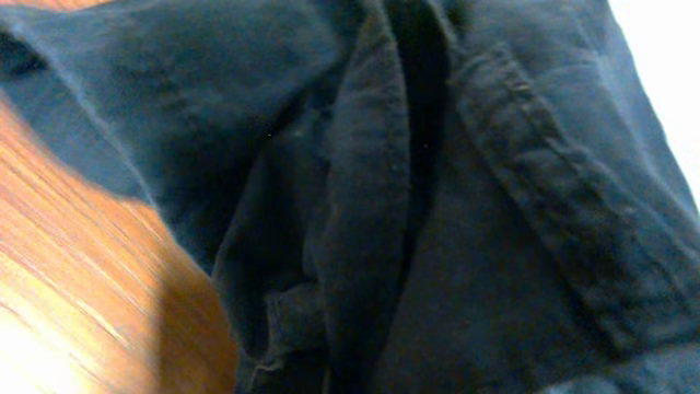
depth to point (x=60, y=315):
106 mm
point (x=39, y=81) distance from viewpoint:
116 mm
nearer the camera, point (x=163, y=346) or point (x=409, y=352):
point (x=409, y=352)
range point (x=90, y=169) to point (x=39, y=81):
33 mm
point (x=48, y=150) distance to camera:
113 mm
